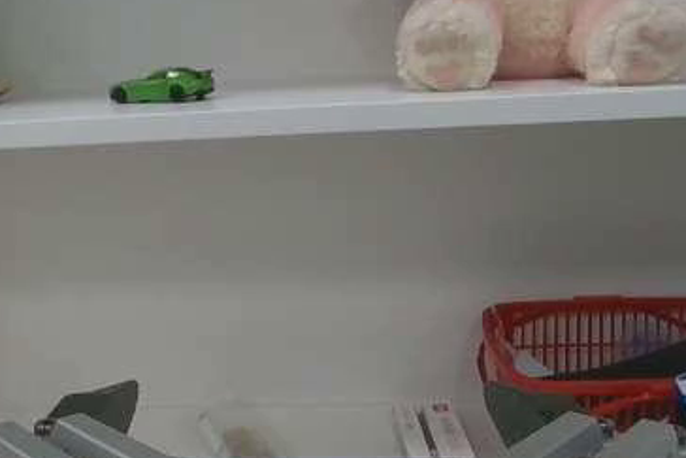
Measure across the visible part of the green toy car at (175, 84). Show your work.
Actual size ≈ 7.9 cm
Endpoints: (111, 87), (213, 83)
Apparent size = √((213 − 111)² + (87 − 83)²) = 102 px
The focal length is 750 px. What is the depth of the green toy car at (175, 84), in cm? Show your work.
Distance = focal length × actual size / apparent size = 750 × 7.9 / 102 = 58.1 cm
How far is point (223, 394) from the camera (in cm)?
80.0
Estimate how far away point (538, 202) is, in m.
0.72
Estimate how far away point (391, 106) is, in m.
0.47
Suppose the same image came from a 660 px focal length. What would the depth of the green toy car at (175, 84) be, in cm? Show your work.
Distance = focal length × actual size / apparent size = 660 × 7.9 / 102 = 51.1 cm
